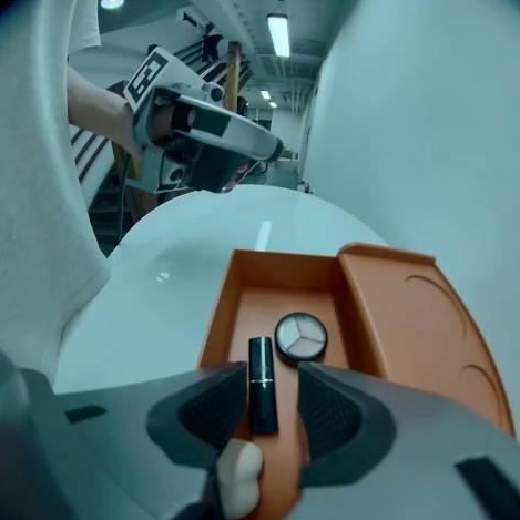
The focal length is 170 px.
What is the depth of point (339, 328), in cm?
16.8
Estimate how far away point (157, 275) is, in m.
0.212
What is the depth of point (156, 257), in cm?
23.6
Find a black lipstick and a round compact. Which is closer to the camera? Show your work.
Black lipstick: pixel (262, 394), depth ≈ 10.7 cm
Round compact: pixel (302, 337), depth ≈ 14.5 cm
Comparison: 10.7 < 14.5
Closer: black lipstick
